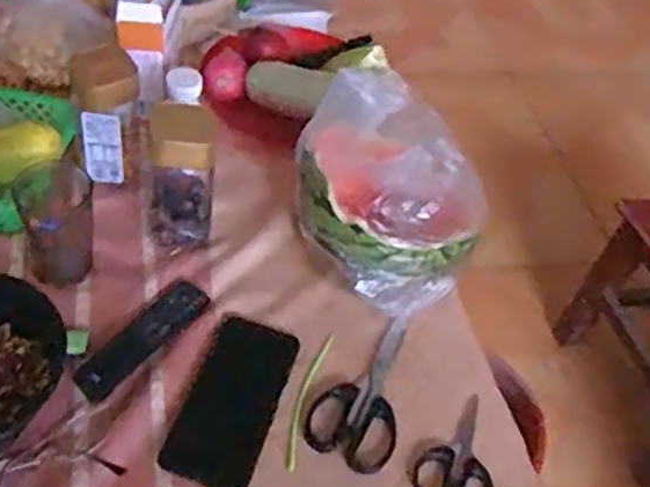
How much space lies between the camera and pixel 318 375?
68.9cm

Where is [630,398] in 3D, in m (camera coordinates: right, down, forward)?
(0.443, 0.226, 1.184)

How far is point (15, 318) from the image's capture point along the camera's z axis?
601mm

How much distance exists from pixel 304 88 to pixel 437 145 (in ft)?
0.668

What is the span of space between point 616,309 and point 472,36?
3.161 ft

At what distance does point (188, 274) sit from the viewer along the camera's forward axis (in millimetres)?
737

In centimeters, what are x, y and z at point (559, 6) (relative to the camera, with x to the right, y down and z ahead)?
(61.9, -63.8, 207.8)

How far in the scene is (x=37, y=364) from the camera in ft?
1.966

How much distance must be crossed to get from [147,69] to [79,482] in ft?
1.468

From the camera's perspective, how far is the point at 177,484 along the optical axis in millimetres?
600

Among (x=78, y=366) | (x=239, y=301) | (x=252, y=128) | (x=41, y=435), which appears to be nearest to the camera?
(x=41, y=435)

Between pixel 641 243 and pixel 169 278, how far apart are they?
813 mm

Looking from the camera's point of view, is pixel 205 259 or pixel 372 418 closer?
pixel 372 418

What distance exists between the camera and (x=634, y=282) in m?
1.234

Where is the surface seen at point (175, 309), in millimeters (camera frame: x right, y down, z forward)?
(-140, 62, 693)

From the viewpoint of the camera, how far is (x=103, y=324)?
0.683 meters

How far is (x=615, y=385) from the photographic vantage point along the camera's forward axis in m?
1.207

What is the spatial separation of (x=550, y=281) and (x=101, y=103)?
87.3 cm

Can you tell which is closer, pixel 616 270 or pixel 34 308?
pixel 34 308

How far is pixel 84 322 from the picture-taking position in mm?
691

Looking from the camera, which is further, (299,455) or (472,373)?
(472,373)

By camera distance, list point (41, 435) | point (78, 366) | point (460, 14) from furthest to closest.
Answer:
point (460, 14) → point (78, 366) → point (41, 435)

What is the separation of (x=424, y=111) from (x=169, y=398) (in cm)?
37.7
